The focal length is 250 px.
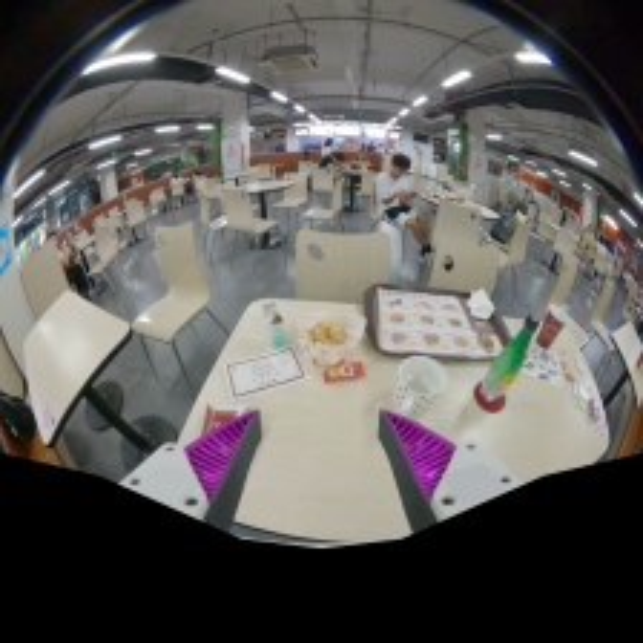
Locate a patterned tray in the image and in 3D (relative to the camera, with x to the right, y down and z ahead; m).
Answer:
[432,320], at (0.298, 0.000, 0.644)

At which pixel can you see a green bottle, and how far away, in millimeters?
[509,363], 359 millimeters

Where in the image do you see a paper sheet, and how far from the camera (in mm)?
[265,371], 525 mm

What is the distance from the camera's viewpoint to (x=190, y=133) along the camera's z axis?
514.3 cm

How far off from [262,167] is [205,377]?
16.726ft

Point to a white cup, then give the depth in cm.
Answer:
[423,383], 45.1 cm

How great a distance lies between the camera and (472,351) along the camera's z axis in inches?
21.56

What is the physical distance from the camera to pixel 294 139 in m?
5.86

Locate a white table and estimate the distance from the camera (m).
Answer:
(317, 460), 0.373 m

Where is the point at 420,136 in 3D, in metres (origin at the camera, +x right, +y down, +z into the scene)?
(2.787, -5.259, 5.278)

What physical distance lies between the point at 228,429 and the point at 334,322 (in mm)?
491

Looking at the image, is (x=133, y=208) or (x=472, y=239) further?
(x=133, y=208)

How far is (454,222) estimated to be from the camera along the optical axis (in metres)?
1.55

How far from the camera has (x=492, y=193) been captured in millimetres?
4656

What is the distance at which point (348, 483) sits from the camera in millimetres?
339

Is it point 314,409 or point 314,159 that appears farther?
point 314,159

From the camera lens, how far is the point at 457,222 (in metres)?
1.54

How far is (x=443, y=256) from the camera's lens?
82.9 cm

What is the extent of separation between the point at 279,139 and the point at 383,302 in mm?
7514

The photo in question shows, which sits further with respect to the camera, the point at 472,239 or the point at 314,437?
the point at 472,239

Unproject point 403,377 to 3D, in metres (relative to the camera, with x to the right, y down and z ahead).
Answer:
(0.152, 0.108, 0.450)

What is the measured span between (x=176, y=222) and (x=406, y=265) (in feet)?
14.42
